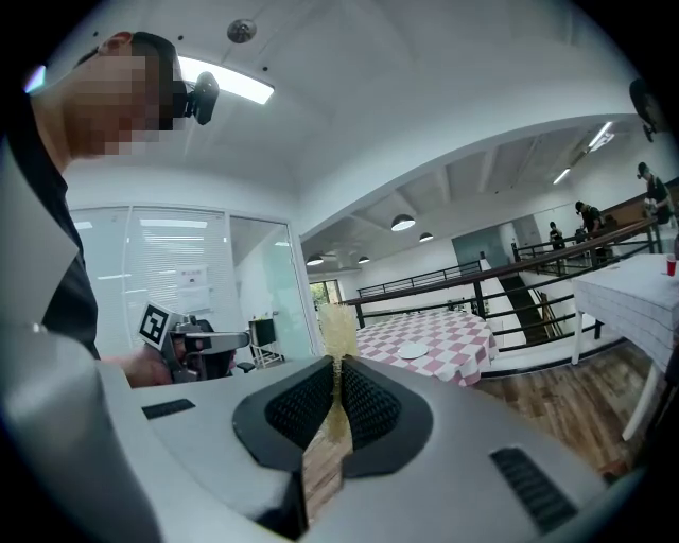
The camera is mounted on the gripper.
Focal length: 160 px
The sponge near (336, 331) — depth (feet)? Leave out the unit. 0.3
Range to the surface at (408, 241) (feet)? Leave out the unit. 19.3
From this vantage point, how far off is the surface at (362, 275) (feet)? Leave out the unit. 22.8
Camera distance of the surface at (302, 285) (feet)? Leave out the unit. 7.1
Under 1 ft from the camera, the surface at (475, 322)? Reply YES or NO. NO.
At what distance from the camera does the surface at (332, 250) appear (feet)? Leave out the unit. 17.7
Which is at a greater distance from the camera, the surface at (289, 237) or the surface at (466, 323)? surface at (289, 237)
